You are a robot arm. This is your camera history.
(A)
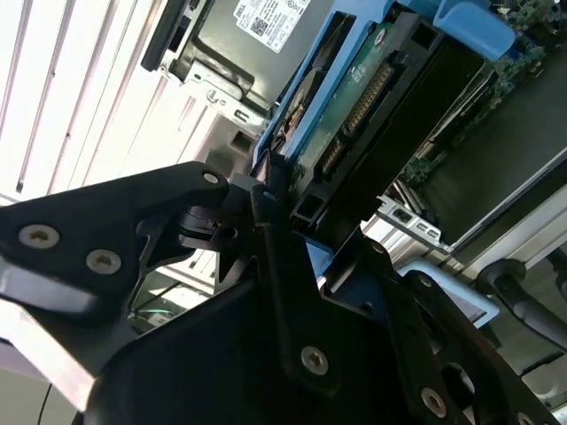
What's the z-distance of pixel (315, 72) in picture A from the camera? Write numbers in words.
One hundred sixty-seven millimetres
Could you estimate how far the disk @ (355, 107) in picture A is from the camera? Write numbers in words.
One hundred seven millimetres
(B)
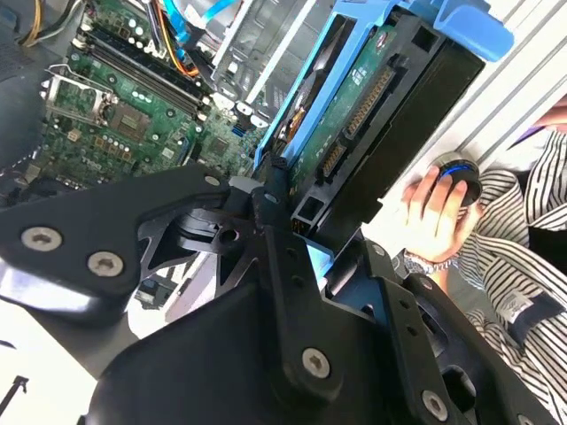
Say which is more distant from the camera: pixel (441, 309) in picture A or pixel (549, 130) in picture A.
Pixel (549, 130) in picture A
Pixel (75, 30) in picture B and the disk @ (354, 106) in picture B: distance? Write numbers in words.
Four hundred eleven millimetres
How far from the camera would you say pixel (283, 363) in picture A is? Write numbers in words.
Sixty-two millimetres
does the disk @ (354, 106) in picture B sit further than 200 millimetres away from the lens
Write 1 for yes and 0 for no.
0
